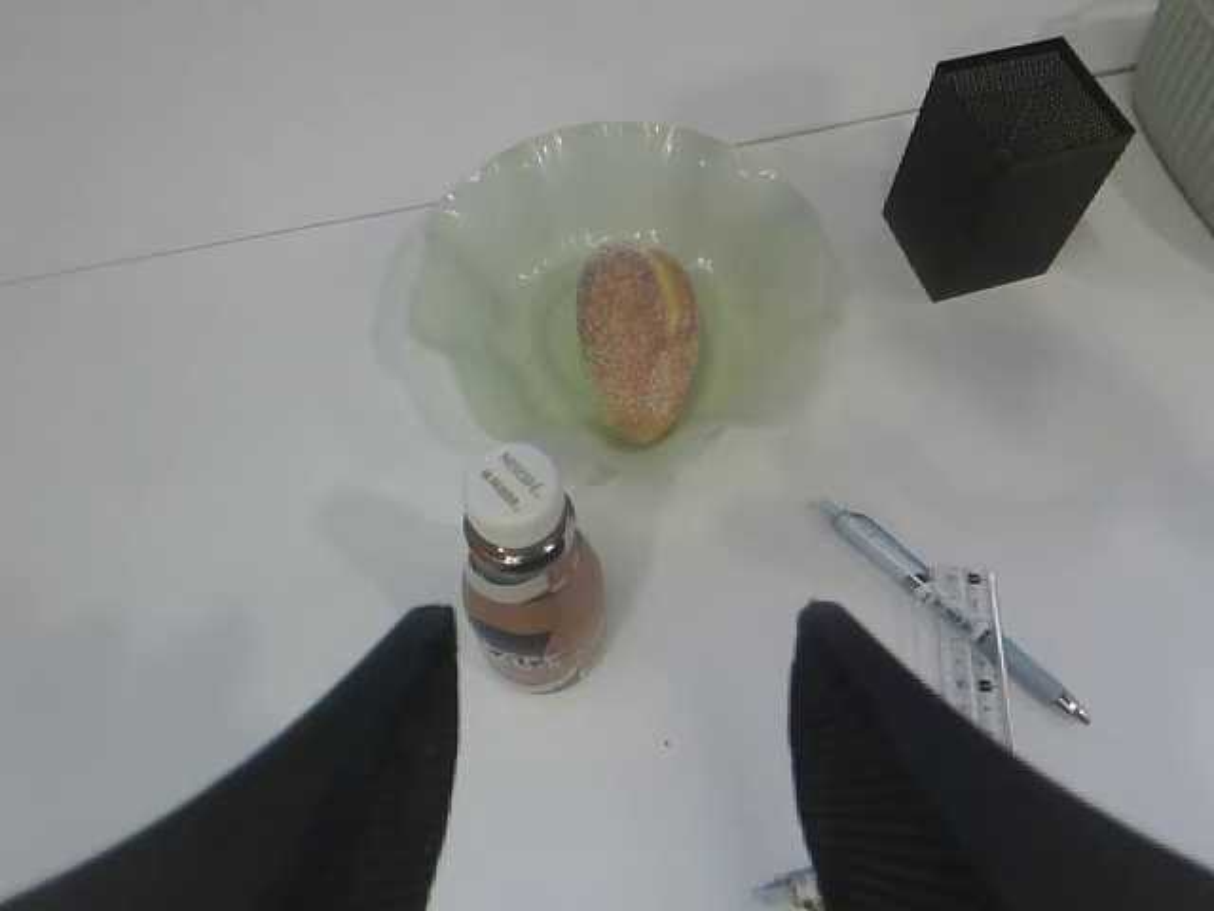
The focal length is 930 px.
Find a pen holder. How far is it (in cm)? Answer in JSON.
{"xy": [1017, 137], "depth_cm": 44.7}
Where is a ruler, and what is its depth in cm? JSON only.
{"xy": [972, 682], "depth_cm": 42.2}
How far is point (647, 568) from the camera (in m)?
0.454
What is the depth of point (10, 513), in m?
0.473
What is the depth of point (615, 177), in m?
0.536
